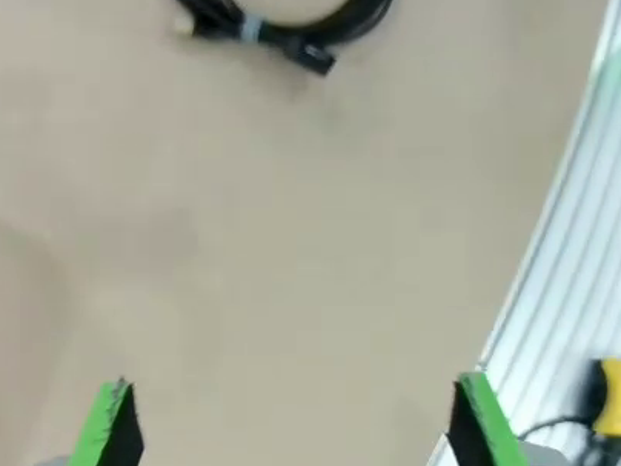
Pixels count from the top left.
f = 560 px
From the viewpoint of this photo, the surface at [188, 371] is 34cm away.
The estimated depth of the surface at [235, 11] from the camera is 34cm.
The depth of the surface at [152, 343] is 34cm.
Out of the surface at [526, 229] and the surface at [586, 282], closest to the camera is the surface at [526, 229].
